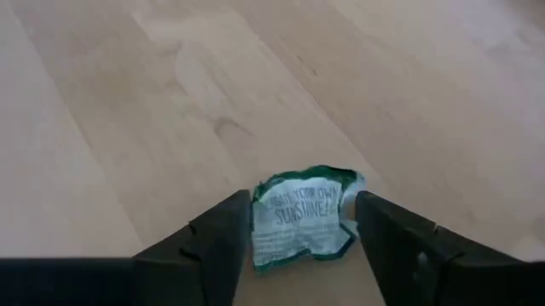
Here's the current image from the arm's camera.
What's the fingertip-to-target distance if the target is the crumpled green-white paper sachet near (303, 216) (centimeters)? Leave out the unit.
1.8

